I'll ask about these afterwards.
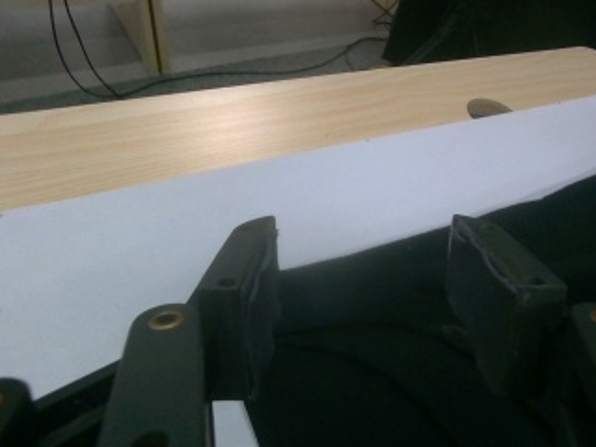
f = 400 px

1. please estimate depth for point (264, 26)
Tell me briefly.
Roughly 164.6cm.
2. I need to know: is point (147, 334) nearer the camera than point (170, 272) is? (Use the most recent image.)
Yes
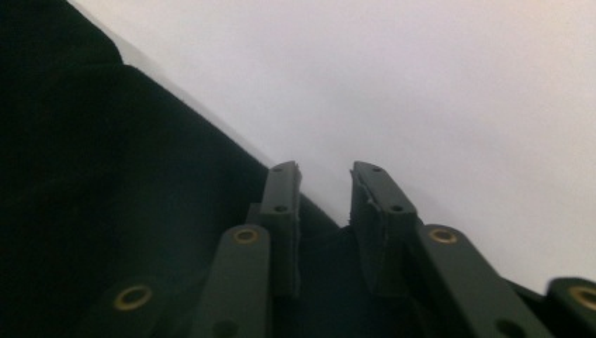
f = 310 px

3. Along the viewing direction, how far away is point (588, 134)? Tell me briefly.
It's 15.8cm away.
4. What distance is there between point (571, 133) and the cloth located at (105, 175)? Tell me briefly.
Just about 22.6cm.
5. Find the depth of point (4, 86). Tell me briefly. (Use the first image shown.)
Looks like 121.9cm.
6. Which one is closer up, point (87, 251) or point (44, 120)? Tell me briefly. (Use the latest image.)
Point (87, 251).
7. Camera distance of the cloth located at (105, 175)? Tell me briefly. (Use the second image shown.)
Approximately 12.6cm.
